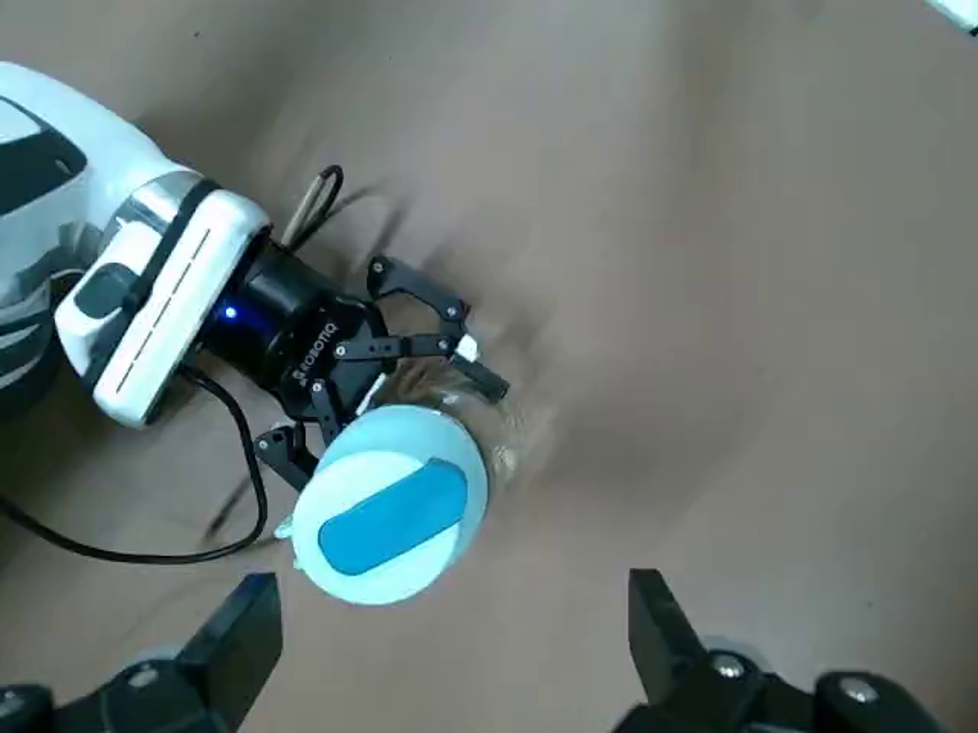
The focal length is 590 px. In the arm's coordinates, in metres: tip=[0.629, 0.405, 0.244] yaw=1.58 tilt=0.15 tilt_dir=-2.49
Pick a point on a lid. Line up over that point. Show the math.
Lid: at (391, 504)
Where the gripper would land: (487, 511)
Offset right in the picture ≈ -0.028 m
Offset up in the picture ≈ 0.010 m
Picture right, in the arm's axes = (cos(yaw), sin(yaw)) = (cos(1.58), sin(1.58)) = (-0.009, 1.000)
Picture up, in the arm's axes = (-sin(yaw), cos(yaw)) = (-1.000, -0.009)
Move = offset right * picture right + offset up * picture up = -0.028 * (-0.009, 1.000) + 0.010 * (-1.000, -0.009) = (-0.010, -0.028) m
New position = tip + move = (0.629, 0.405) + (-0.010, -0.028) = (0.619, 0.377) m
Distance to move = sqrt((-0.010)^2 + (-0.028)^2) = 0.030 m
Lined up to begin with (within 0.02 m)? 0.030 >= 0.02, so no
